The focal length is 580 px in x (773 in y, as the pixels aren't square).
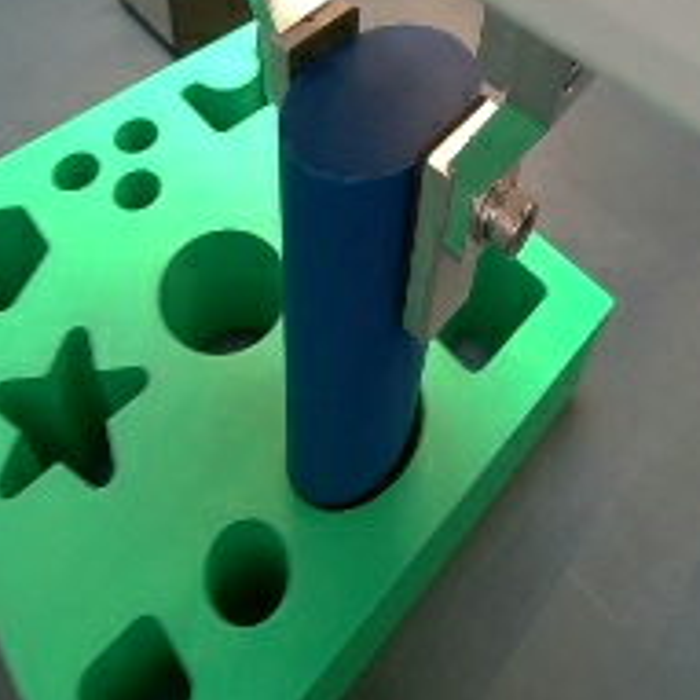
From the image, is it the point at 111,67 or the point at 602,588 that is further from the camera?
the point at 111,67

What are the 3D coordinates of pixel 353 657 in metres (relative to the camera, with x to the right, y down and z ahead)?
(0.001, 0.076, 0.187)

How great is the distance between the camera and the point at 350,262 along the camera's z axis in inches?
4.84

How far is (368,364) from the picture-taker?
14.4cm

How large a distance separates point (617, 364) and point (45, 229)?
0.900 ft

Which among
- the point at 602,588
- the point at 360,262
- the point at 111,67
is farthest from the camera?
the point at 111,67

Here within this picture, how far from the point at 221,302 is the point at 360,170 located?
17.2cm

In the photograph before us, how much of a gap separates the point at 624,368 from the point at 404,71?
210 millimetres

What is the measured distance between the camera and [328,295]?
0.130 metres

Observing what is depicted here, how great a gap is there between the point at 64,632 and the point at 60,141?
0.606 feet

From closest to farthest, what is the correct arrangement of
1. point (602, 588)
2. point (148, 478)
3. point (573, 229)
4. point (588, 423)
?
1. point (148, 478)
2. point (602, 588)
3. point (588, 423)
4. point (573, 229)

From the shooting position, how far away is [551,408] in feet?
0.819

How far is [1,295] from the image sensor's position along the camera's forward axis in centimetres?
27.3

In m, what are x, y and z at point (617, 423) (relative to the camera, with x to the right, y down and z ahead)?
(0.127, 0.026, 0.274)

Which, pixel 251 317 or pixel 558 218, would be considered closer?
pixel 251 317

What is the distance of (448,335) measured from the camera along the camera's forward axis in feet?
0.932

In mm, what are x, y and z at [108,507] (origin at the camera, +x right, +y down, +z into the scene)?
(-79, 39, 185)

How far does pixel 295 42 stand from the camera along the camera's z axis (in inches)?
5.02

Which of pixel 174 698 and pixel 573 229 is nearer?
pixel 174 698

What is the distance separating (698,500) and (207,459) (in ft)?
0.702

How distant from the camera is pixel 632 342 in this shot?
299 millimetres

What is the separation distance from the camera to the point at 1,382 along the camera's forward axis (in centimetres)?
20.6

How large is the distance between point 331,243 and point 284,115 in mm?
23
